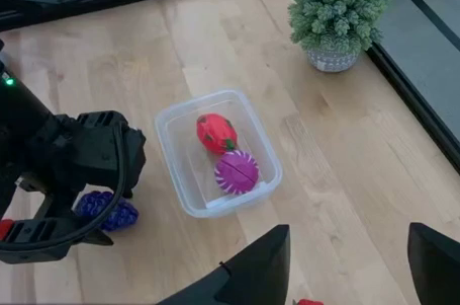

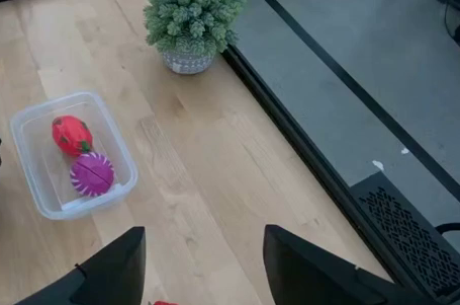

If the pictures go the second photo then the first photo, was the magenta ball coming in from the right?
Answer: No
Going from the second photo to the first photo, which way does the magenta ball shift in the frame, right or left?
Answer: Right
